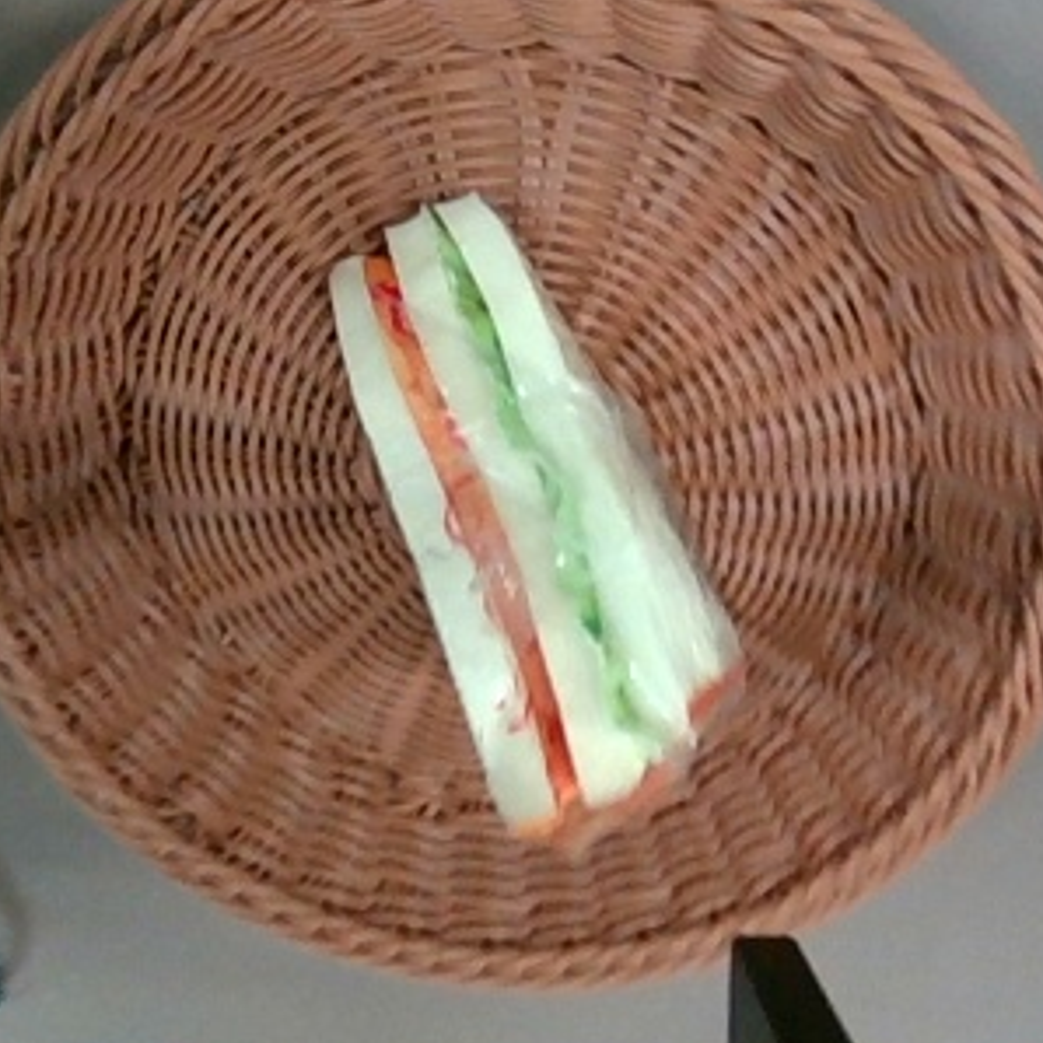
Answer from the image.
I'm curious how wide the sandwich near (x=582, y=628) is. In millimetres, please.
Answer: 61mm wide.
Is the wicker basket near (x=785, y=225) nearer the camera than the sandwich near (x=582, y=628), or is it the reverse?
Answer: The sandwich.
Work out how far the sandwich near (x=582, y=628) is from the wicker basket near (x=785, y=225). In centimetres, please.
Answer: Roughly 12.6cm in a straight line.
